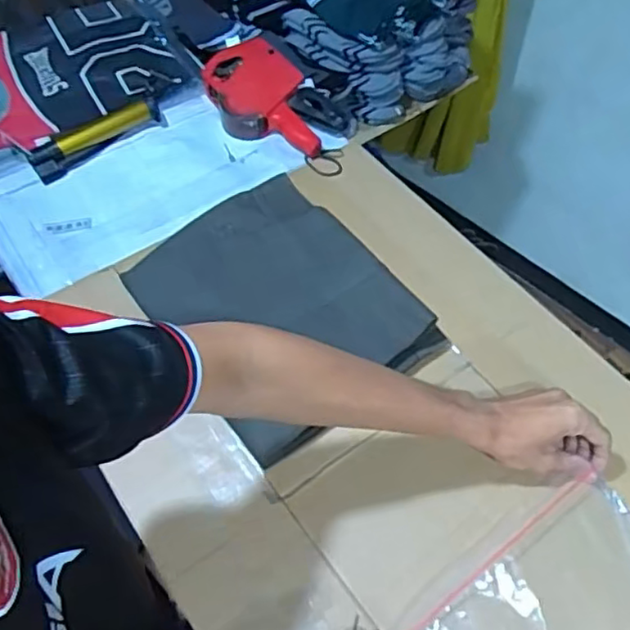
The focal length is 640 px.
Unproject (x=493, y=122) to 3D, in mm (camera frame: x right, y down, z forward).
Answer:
(519, -559, 1866)

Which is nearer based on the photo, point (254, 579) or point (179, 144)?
point (254, 579)

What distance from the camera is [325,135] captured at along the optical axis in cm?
91.5

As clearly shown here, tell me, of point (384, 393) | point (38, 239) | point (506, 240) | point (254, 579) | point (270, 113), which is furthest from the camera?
point (506, 240)

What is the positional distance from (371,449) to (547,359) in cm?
22.8

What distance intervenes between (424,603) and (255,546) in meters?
0.161

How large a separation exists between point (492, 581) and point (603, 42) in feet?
5.076

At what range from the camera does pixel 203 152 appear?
3.006 feet

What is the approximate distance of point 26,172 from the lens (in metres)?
0.857

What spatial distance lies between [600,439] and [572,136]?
4.605 feet

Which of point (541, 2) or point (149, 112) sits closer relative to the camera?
point (149, 112)

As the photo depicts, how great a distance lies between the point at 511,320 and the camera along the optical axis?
2.398 feet

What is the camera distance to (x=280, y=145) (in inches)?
36.33

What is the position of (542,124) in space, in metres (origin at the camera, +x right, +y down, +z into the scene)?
(0.641, -0.535, 1.809)

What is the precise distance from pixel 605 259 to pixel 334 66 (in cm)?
112.4

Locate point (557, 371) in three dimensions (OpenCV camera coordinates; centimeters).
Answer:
(27.0, 6.3, 71.5)

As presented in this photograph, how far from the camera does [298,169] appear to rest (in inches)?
34.67

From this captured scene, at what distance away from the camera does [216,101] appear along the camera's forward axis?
0.951 m

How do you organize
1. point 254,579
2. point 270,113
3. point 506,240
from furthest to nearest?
point 506,240 → point 270,113 → point 254,579

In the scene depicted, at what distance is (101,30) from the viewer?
1.018m

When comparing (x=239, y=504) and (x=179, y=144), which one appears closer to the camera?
(x=239, y=504)

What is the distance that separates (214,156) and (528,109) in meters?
1.216

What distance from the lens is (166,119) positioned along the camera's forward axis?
92.8 cm
